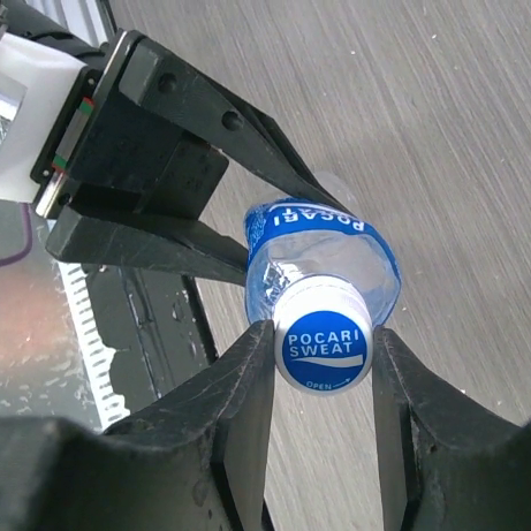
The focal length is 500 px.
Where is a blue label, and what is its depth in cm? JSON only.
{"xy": [325, 344], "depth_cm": 13.8}
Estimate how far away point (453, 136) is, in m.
0.423
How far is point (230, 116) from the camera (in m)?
0.209
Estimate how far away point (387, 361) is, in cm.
11.1
